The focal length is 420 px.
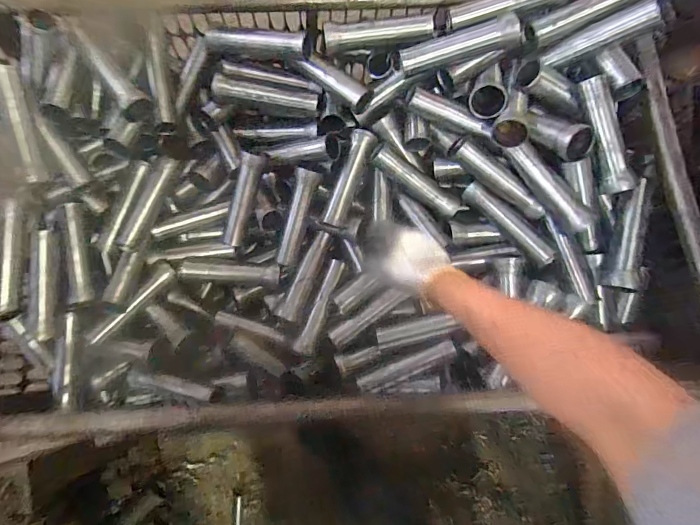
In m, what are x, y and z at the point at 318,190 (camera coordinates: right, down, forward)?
(-0.065, -0.140, 0.808)

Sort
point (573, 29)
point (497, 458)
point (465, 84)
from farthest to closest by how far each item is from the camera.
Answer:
point (497, 458), point (465, 84), point (573, 29)

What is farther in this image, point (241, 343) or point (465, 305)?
point (241, 343)

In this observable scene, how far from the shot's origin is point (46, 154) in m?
0.67

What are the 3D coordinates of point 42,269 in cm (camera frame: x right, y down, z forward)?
(-53.7, 1.2, 69.6)

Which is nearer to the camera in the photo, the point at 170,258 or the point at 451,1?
the point at 451,1

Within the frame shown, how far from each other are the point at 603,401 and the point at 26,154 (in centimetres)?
83.8

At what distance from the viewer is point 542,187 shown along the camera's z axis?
735mm

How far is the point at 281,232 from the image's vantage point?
2.735 feet

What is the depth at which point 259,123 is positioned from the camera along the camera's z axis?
86.5 cm

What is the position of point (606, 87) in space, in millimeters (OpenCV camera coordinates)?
(401, -277, 689)

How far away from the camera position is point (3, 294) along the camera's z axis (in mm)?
666

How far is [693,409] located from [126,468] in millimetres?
1060

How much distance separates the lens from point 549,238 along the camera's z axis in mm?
758

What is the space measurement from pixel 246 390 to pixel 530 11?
80.3 cm

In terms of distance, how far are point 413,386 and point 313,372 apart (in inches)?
7.35

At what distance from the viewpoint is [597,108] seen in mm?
700

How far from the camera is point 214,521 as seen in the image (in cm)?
107.1

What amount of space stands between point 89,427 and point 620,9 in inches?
44.61

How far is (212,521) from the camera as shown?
107.1cm

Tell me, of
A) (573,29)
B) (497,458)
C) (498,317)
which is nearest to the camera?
(498,317)

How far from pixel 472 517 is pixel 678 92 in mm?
1386

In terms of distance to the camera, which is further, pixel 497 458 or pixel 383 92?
pixel 497 458
